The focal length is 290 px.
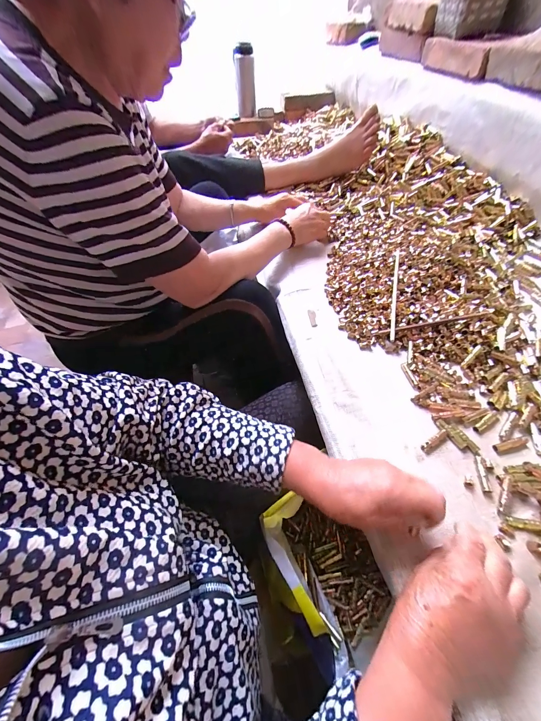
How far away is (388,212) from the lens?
0.743 meters

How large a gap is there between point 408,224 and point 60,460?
81.6cm

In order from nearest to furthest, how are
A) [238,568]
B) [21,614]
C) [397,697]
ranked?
1. [21,614]
2. [397,697]
3. [238,568]

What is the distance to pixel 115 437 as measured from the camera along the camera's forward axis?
27.4 cm

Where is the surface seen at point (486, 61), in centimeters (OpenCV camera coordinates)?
(51.4, -71.3, 68.9)

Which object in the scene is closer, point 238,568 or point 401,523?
point 401,523

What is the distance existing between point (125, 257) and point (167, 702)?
18.75 inches

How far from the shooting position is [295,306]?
0.539 meters

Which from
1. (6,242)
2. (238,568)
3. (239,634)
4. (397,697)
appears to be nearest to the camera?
(397,697)

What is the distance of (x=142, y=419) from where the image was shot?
291 mm

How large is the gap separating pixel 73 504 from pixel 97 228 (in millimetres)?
354

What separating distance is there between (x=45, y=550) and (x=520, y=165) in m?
1.009

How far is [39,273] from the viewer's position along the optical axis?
18.08 inches

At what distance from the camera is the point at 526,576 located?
0.276 meters

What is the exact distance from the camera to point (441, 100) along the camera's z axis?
0.873 m

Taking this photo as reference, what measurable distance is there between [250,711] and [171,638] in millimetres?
128

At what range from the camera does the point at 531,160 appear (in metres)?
0.623

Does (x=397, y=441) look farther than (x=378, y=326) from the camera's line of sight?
No

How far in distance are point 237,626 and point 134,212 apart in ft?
1.625

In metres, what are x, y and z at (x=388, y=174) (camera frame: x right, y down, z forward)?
(0.356, -0.564, 0.872)

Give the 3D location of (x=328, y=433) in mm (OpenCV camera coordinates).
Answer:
(77, 97, 385)

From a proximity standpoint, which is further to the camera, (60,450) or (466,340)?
(466,340)

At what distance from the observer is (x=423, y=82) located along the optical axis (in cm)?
93.3
